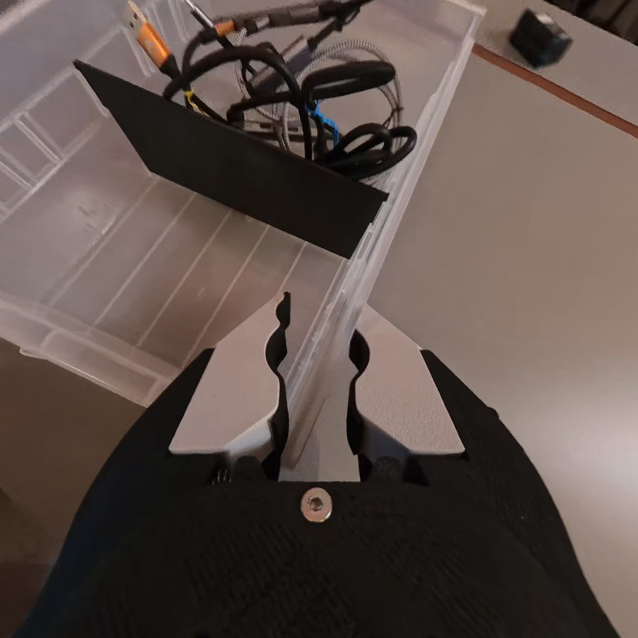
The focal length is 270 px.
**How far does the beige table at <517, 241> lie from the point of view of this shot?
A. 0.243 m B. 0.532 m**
A.

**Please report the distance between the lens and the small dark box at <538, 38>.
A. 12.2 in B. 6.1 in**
A.

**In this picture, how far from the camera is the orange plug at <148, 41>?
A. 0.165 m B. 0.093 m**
A.

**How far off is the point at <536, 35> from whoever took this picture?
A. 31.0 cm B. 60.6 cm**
A.

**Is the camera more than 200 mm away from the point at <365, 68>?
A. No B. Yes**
A.

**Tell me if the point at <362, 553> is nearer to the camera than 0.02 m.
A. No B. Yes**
A.

